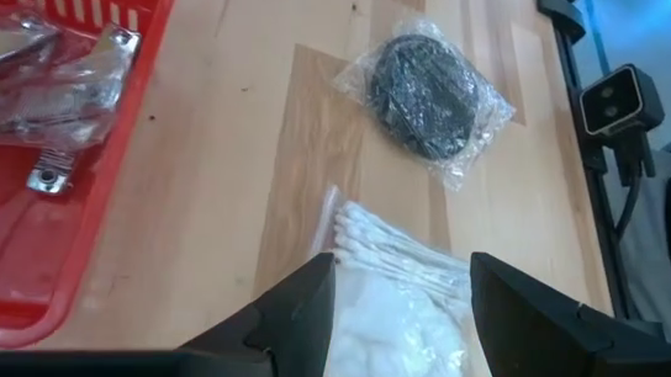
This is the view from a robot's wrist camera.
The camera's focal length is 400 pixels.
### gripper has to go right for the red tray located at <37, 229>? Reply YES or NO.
NO.

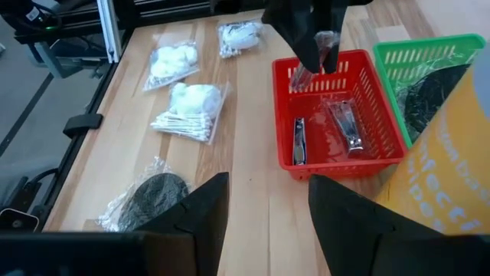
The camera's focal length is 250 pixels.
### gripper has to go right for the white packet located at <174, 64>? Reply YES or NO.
NO.

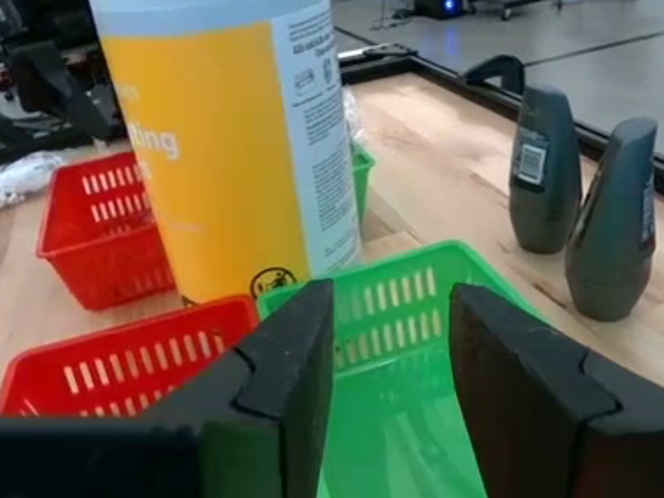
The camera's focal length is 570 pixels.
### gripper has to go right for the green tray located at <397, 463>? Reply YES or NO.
YES.

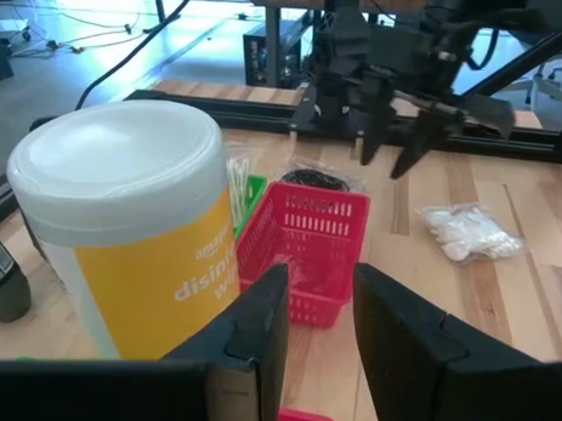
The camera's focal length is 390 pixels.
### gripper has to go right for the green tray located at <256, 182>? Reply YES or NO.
NO.

